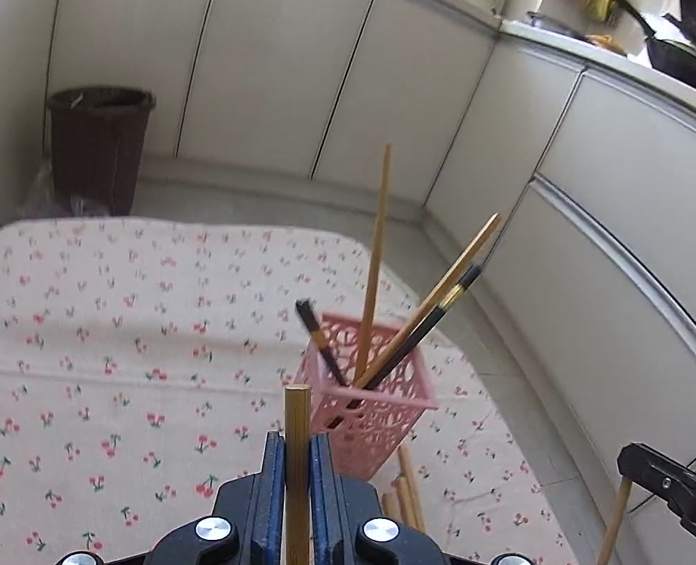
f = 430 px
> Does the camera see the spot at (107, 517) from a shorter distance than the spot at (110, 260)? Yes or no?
Yes.
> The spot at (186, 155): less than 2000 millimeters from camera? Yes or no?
Yes.
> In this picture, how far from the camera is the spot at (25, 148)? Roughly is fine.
805 millimeters.
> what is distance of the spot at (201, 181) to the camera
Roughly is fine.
1199 millimeters.
